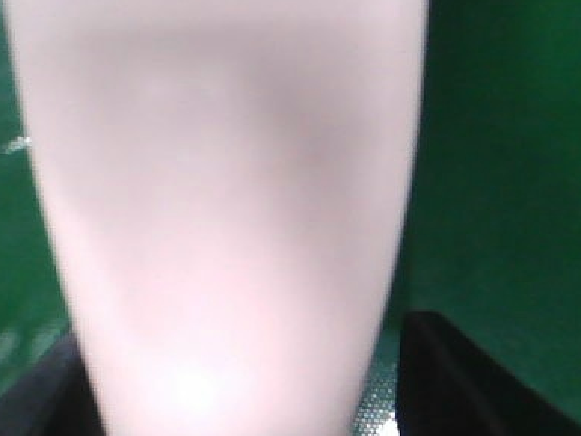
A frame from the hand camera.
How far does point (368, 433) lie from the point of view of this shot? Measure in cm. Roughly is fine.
15 centimeters.
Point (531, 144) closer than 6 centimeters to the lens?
Nope.
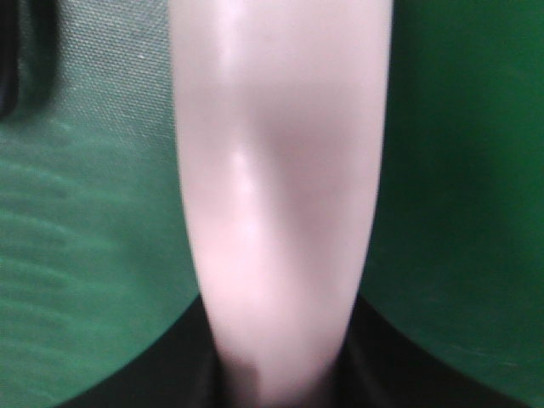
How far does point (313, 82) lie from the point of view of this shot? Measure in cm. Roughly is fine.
7 centimeters.
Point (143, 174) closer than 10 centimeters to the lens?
Nope.
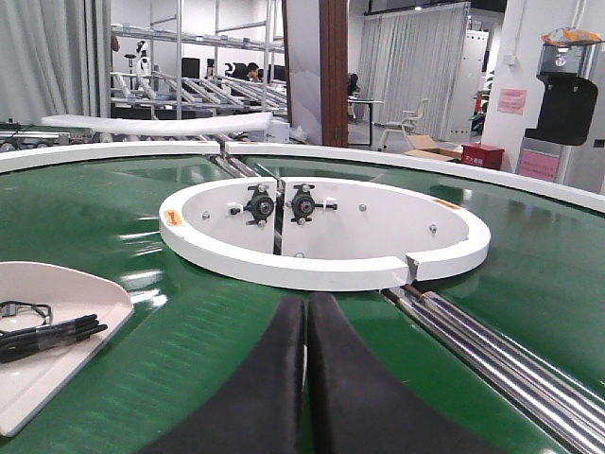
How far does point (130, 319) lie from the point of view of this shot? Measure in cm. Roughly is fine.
57 centimeters.
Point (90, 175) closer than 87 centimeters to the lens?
Nope.
